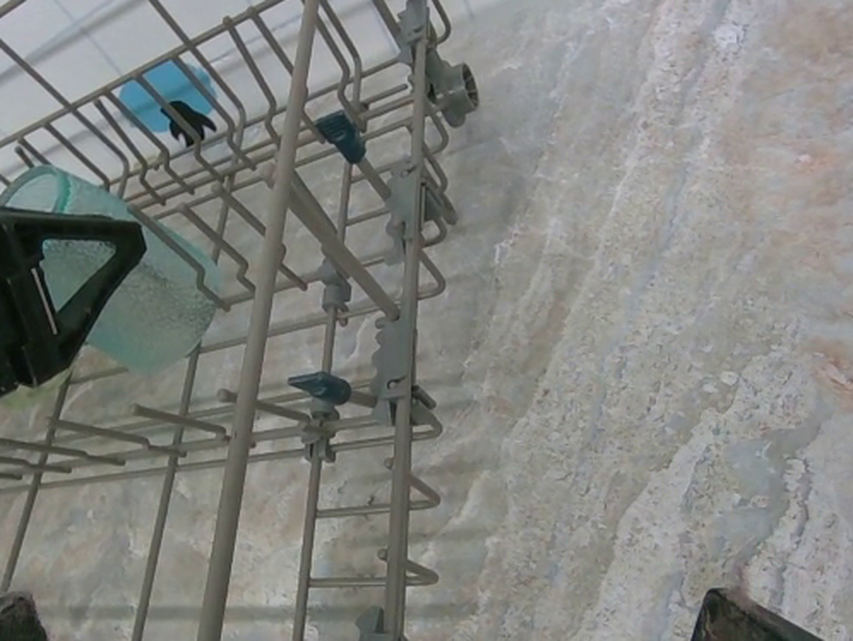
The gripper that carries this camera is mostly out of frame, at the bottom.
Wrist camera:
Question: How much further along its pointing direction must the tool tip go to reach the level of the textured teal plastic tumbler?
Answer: 23.9 centimeters

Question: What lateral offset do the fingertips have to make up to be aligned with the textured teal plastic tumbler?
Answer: left by 10.0 centimeters

